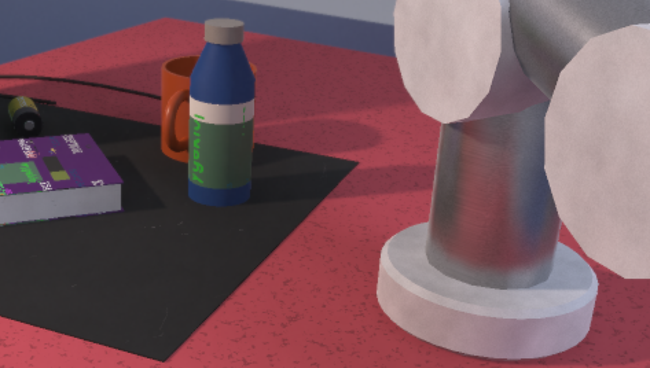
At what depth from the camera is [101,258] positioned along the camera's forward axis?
25.94 inches

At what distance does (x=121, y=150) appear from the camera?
33.90 inches

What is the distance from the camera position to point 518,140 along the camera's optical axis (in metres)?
0.55

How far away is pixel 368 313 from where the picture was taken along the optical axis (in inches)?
24.38

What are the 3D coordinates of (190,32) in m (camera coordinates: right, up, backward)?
(-0.184, 0.207, -1.309)

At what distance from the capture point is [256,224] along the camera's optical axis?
732mm

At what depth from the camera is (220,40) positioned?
2.362 ft

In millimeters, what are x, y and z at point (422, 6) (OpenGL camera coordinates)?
(55, 102, -559)

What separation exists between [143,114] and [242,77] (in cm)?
26.5

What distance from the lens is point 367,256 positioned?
698mm

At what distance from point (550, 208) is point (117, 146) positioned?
0.44m

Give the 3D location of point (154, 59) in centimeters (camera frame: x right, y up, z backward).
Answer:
(-20.8, 15.2, -116.4)

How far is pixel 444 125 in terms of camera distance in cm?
58.8

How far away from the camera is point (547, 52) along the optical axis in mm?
474
